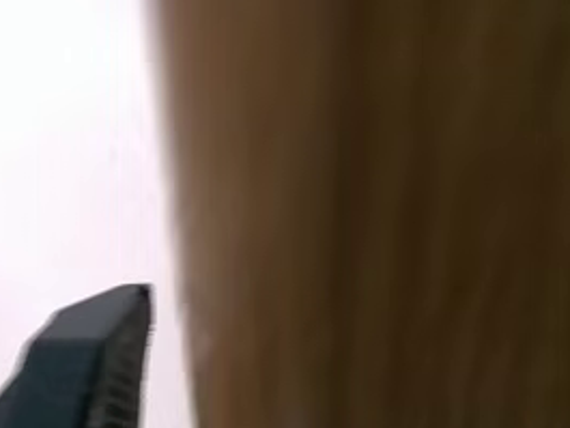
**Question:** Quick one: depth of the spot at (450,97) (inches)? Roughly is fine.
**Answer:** 2 inches

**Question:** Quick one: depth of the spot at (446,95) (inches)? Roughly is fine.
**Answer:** 2 inches

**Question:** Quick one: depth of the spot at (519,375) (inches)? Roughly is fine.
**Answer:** 2 inches

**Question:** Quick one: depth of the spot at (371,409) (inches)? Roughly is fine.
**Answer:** 2 inches

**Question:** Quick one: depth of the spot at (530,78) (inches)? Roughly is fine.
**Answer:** 2 inches

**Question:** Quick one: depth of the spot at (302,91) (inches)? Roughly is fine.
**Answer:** 2 inches

